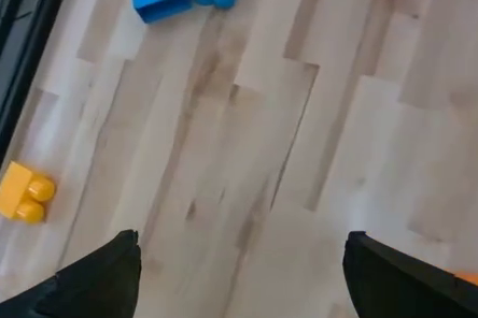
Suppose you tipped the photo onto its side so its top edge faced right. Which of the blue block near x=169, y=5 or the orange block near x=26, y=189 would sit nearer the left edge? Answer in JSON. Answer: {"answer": "the orange block"}
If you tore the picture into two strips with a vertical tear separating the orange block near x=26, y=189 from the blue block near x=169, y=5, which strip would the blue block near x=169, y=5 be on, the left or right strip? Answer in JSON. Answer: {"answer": "right"}
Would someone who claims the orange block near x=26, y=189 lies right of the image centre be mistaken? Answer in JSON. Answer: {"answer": "yes"}
